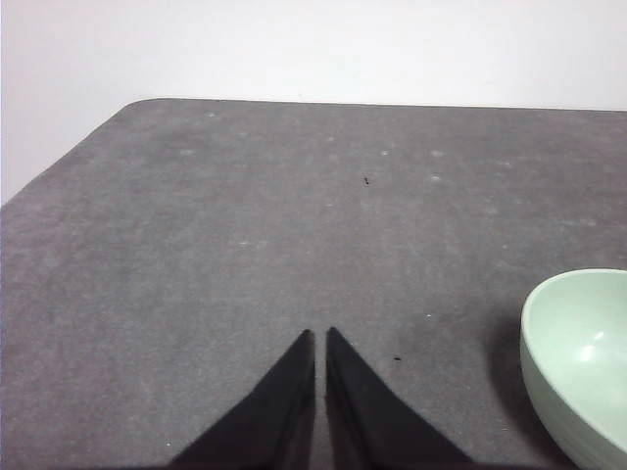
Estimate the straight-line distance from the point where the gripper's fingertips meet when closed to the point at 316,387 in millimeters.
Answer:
143

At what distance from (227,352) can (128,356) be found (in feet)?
0.191

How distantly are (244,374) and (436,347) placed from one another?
120mm

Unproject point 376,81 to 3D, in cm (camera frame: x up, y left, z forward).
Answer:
(24.1, -8.7, 69.6)

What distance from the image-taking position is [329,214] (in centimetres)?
41.7

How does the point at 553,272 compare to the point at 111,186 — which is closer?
the point at 553,272

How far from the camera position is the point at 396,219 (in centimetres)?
41.2

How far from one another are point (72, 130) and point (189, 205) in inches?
17.39

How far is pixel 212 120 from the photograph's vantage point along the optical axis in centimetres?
62.7

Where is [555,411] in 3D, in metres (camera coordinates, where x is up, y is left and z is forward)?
(-0.076, -0.102, 0.194)

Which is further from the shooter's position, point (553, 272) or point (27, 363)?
point (553, 272)

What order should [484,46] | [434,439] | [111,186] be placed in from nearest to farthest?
[434,439] → [111,186] → [484,46]

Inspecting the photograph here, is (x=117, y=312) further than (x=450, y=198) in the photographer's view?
No

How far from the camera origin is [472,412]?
0.796ft

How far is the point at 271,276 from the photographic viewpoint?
1.101 feet

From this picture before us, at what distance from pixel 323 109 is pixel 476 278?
0.432 m

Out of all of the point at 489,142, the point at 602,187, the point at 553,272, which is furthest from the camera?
the point at 489,142

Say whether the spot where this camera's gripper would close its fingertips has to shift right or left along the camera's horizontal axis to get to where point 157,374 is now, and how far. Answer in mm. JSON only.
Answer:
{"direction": "left", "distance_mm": 95}

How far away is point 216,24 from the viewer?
64.9 cm

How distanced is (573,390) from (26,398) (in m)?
0.304

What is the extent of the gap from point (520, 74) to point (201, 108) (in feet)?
1.617

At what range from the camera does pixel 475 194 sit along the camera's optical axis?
46.1 cm

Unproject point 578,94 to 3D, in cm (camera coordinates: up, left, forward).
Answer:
(22.5, -40.9, 71.0)

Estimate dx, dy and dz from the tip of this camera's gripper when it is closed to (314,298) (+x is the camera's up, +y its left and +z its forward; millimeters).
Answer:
(-15, 5, 193)

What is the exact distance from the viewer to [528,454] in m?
0.223

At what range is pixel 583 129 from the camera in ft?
2.095

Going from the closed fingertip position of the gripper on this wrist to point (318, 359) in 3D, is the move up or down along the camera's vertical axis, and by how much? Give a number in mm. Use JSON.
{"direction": "down", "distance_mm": 46}
